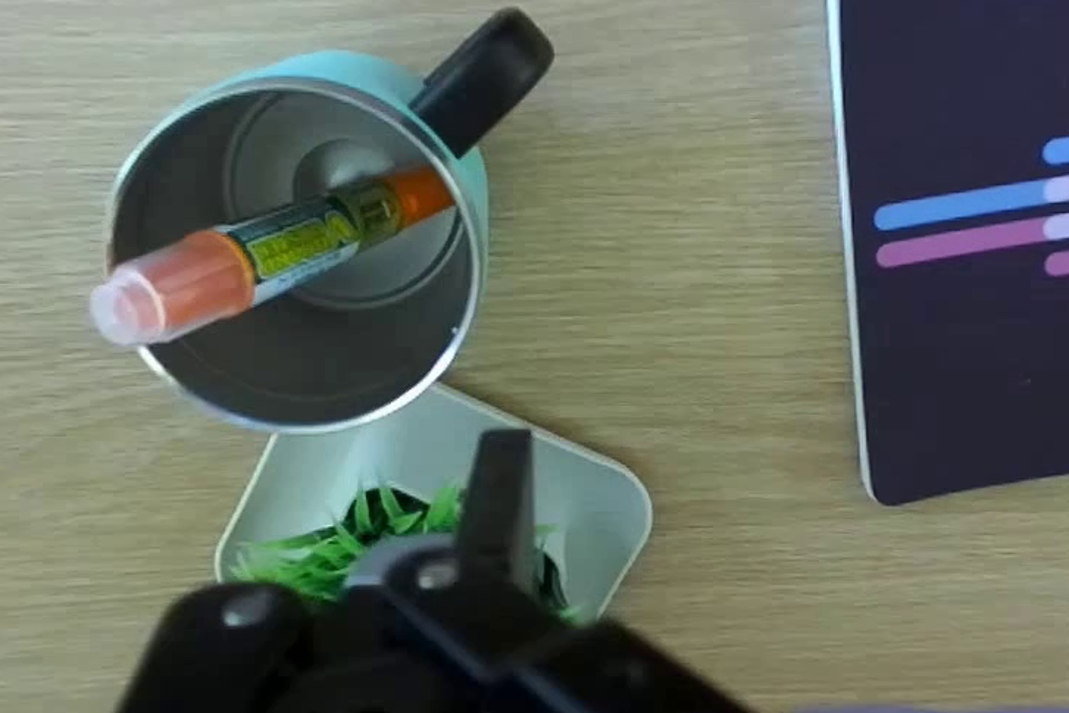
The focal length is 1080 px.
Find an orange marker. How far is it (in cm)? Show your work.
Pixel: (296, 249)
Opposite edges: (259, 218), (286, 289)
Apparent size = √((286 - 259)² + (289 - 218)²) = 76 px
Physical size ≈ 1.9 cm
Distance = focal length · physical size / apparent size = 1080 · 1.9 / 76 = 27.0 cm
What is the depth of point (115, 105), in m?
0.346
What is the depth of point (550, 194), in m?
0.365
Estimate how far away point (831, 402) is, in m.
0.399
